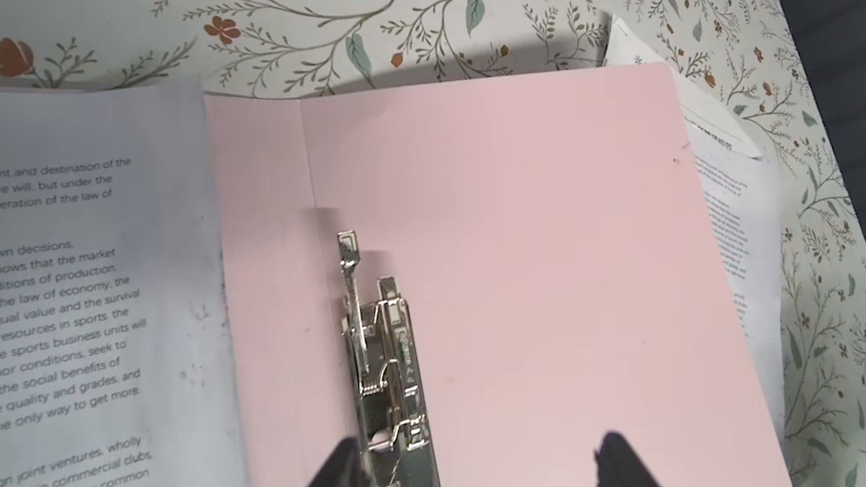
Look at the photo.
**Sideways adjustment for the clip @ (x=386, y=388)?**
About 0.041 m to the left, I think.

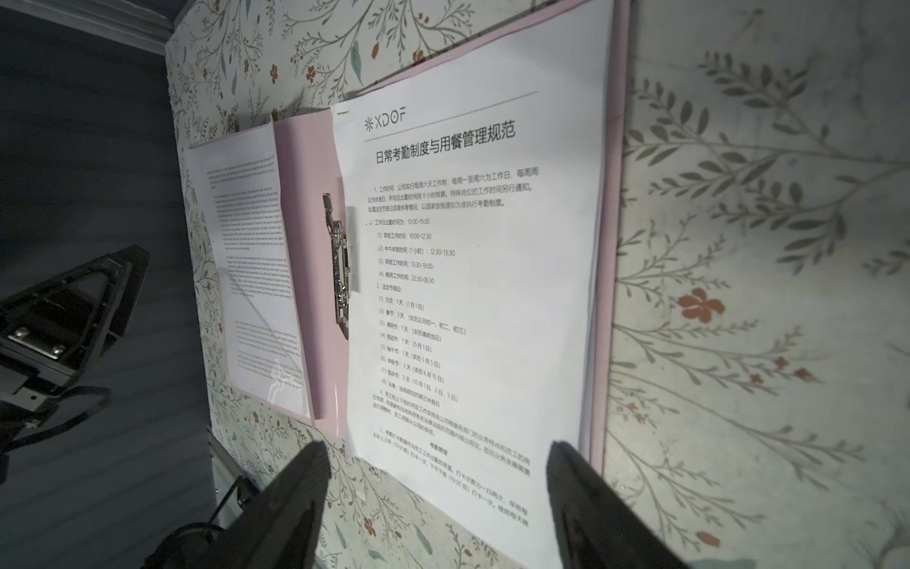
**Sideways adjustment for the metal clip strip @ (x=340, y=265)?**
About 0.088 m to the left, I think.

